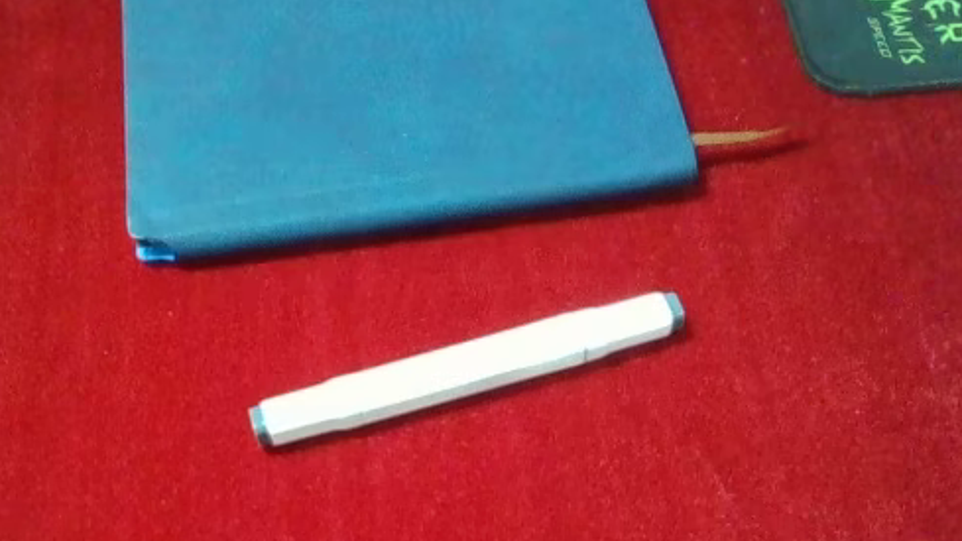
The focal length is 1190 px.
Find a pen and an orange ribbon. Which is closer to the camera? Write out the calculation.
Pen: pixel (467, 368), depth ≈ 40.2 cm
Orange ribbon: pixel (742, 136), depth ≈ 44.6 cm
Depths: 40.2 < 44.6
Closer to the camera: pen
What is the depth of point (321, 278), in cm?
43.9
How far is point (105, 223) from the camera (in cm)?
46.1
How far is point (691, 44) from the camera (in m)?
0.48
